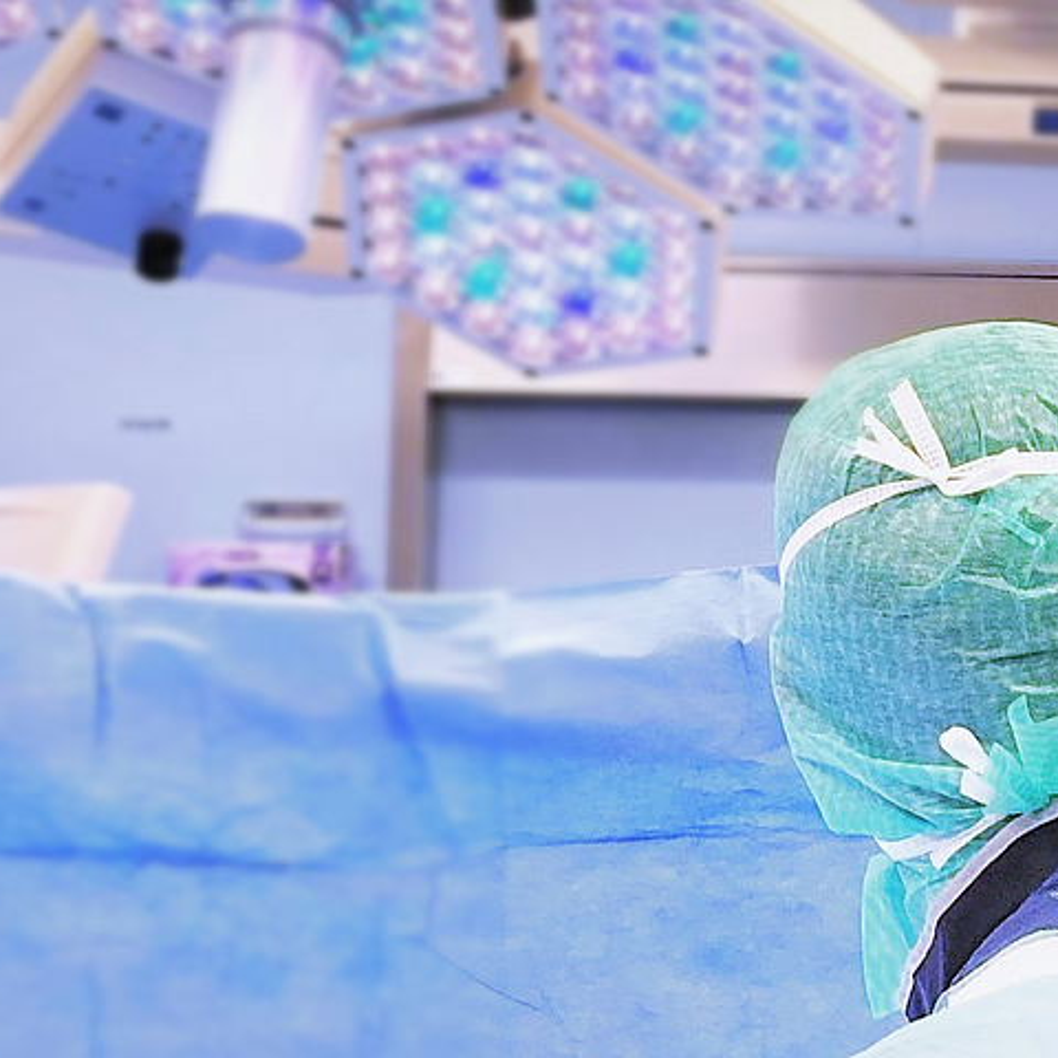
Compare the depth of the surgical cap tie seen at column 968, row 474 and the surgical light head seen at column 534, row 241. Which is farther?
The surgical light head
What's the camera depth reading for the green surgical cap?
1.64 metres
